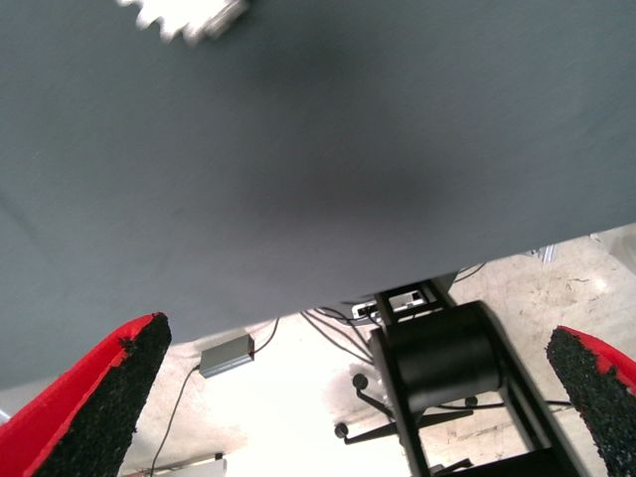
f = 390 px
Prompt: which is deeper pixel column 305, row 301 or the black stand near column 443, row 363
Response: black stand near column 443, row 363

Prompt: which is deeper pixel column 395, row 36 or pixel column 46, row 232
Response: pixel column 46, row 232

Prompt: which is deeper pixel column 226, row 248 or pixel column 345, row 15
Response: pixel column 226, row 248

Prompt: which is deeper pixel column 100, row 459 or pixel column 296, row 22
Response: pixel column 296, row 22

